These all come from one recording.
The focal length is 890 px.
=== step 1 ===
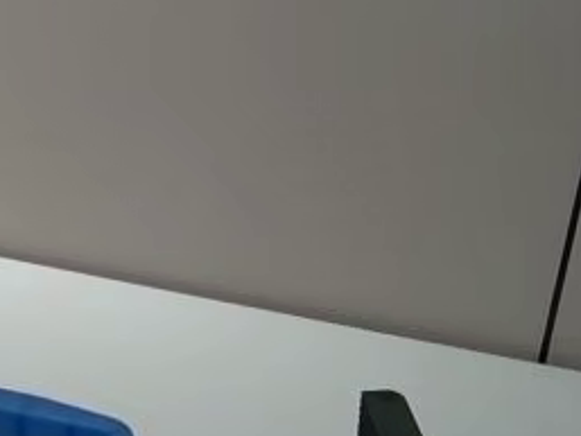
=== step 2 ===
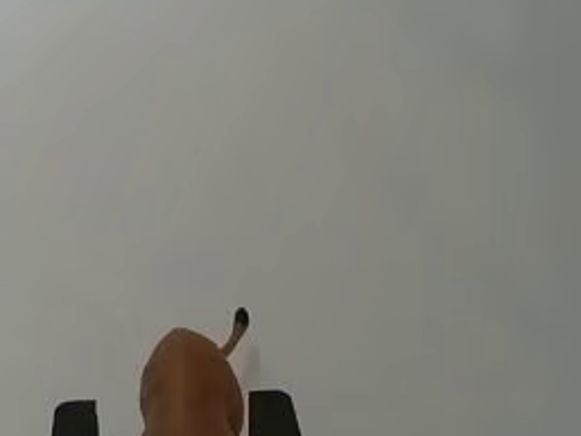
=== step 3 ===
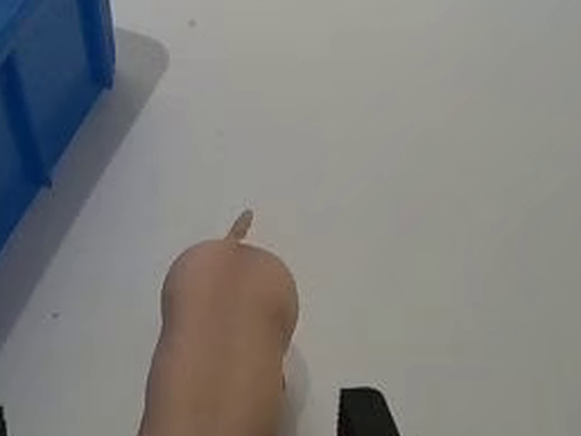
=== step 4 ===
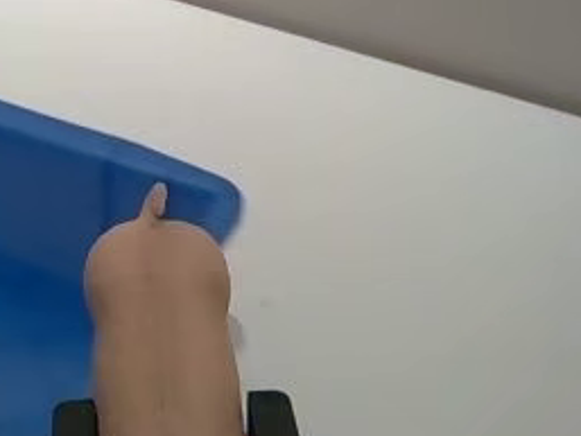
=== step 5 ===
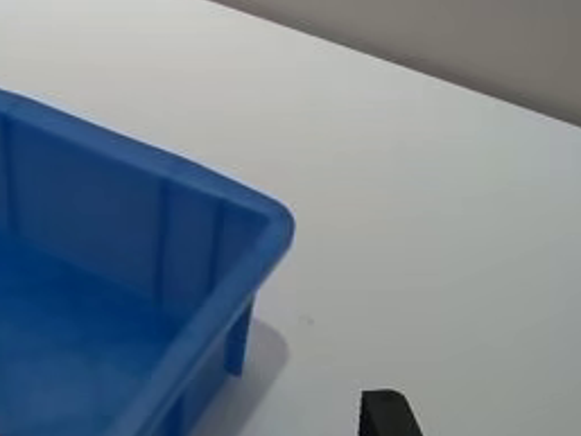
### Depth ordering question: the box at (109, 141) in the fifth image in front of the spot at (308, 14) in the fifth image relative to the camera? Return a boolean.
True

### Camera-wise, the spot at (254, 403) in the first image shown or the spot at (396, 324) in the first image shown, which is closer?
Closer: the spot at (254, 403) in the first image shown

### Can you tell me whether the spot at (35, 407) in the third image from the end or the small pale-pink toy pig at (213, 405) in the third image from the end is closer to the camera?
The small pale-pink toy pig at (213, 405) in the third image from the end.

